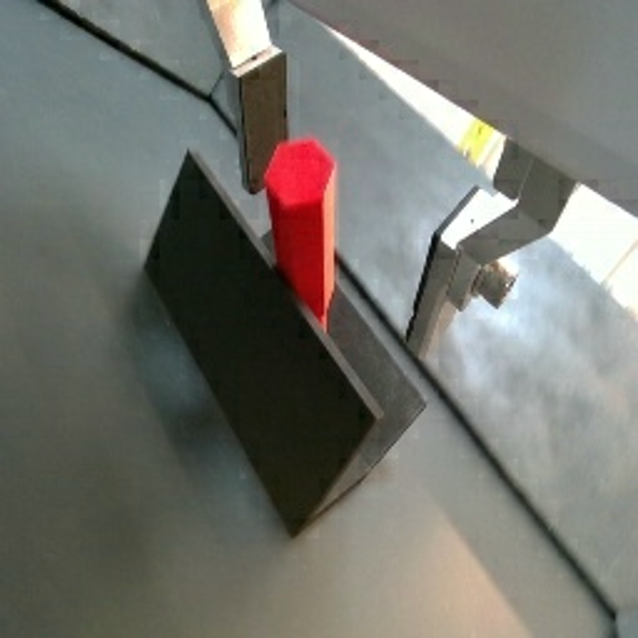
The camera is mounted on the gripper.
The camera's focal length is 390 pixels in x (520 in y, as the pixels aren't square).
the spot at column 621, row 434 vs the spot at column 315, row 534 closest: The spot at column 315, row 534.
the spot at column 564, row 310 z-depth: 36.8 centimetres.
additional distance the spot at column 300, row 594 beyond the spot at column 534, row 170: 4.4 centimetres.
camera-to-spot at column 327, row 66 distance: 50.4 centimetres.
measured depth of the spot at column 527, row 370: 34.5 centimetres.
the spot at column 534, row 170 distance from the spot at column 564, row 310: 34.3 centimetres.
